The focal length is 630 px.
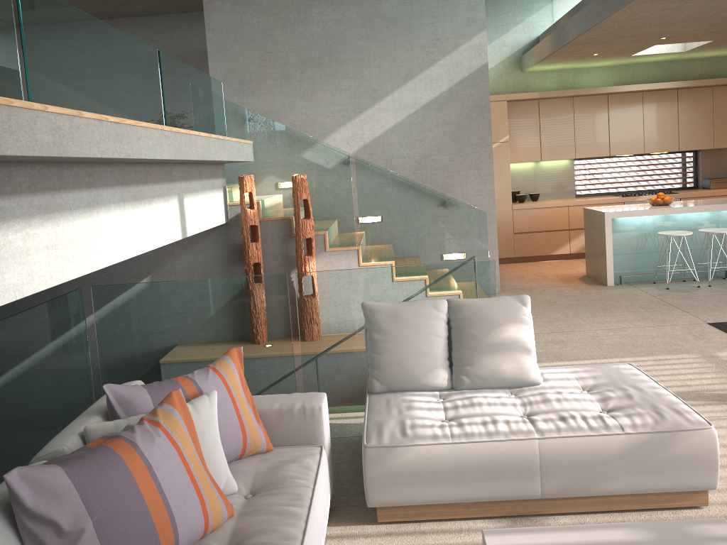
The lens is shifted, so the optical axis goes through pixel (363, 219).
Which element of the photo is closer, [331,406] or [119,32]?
[119,32]

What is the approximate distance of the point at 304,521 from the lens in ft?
7.42

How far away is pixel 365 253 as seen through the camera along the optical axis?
6.29 metres

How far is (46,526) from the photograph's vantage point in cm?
180

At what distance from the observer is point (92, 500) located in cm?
185

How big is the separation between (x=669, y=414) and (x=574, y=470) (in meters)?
0.53

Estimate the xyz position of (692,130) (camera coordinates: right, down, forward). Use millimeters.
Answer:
(5030, -1360, 9590)

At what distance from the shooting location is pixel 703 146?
9.60 metres

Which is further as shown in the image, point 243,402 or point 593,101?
point 593,101

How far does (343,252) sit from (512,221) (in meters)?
4.19

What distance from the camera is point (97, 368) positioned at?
6.39 m

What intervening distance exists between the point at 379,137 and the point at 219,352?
3940mm

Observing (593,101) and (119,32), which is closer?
(119,32)

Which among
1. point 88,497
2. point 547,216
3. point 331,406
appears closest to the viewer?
point 88,497

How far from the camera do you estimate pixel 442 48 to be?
738cm

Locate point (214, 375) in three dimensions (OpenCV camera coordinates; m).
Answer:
(-0.65, 0.68, 2.74)

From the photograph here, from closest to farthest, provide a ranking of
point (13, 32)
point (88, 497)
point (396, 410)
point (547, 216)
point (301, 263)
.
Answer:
point (88, 497) < point (13, 32) < point (396, 410) < point (301, 263) < point (547, 216)

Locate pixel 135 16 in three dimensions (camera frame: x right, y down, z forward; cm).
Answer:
(-366, -327, 1009)

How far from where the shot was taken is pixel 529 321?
3480 millimetres

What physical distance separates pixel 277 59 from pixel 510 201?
420cm

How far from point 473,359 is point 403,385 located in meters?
0.41

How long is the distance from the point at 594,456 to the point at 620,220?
541 cm

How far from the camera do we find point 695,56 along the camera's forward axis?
9.54m
